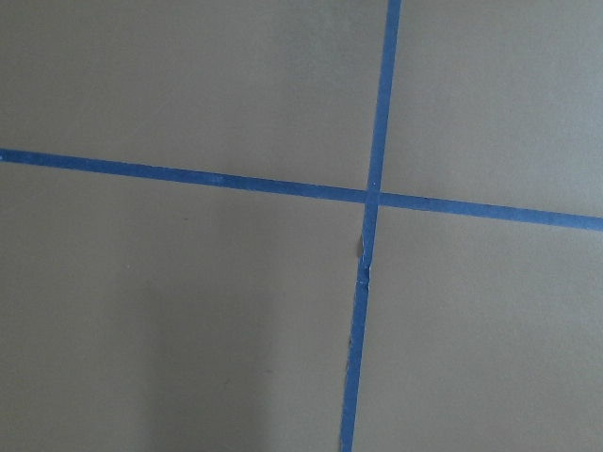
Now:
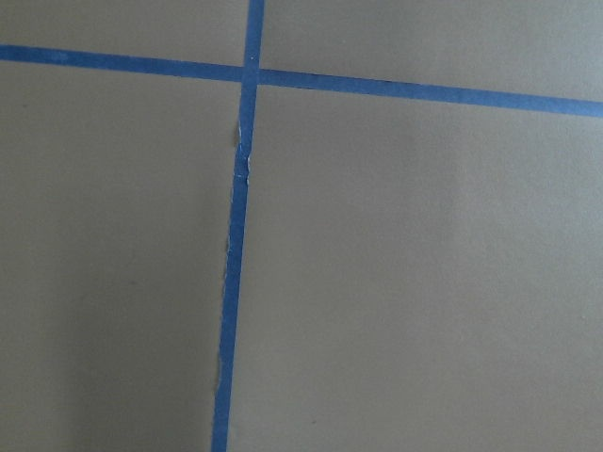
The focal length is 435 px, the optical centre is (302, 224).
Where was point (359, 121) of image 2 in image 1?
[464, 238]
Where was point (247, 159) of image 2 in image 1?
[368, 268]
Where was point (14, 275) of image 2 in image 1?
[170, 361]
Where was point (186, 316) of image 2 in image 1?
[313, 402]
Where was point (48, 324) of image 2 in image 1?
[196, 404]
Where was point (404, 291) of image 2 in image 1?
[502, 387]
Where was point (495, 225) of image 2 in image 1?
[581, 331]
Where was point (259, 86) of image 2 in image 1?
[380, 207]
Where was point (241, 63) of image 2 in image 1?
[365, 188]
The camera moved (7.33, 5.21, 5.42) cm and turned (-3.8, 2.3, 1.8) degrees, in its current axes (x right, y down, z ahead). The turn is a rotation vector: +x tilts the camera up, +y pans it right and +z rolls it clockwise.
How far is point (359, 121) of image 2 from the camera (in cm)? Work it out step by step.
Same point in image 1: (464, 238)
Lens distortion: small
With the camera's turn undone = (464, 238) rotated by (3.8, -2.3, -1.8) degrees = (444, 204)
Parallax in x = 444 − 359 = 85 px
Pixels from centre = 444 − 302 = 142 px
Depth = (focal length × move right − pixels from centre × move ahead) ÷ parallax = (435 × 7.33 − 142 × 5.42) ÷ 85 = (3188.55 − 769.64) ÷ 85 = 2418.91 ÷ 85 = 28.5 cm
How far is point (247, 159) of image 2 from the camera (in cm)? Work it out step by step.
Same point in image 1: (368, 268)
Lens distortion: small
With the camera's turn undone = (368, 268) rotated by (3.8, -2.3, -1.8) degrees = (351, 237)
Parallax in x = 351 − 247 = 104 px
Pixels from centre = 351 − 302 = 49 px
Depth = (focal length × move right − pixels from centre × move ahead) ÷ parallax = (435 × 7.33 − 49 × 5.42) ÷ 104 = (3188.55 − 265.58) ÷ 104 = 2922.97 ÷ 104 = 28.1 cm
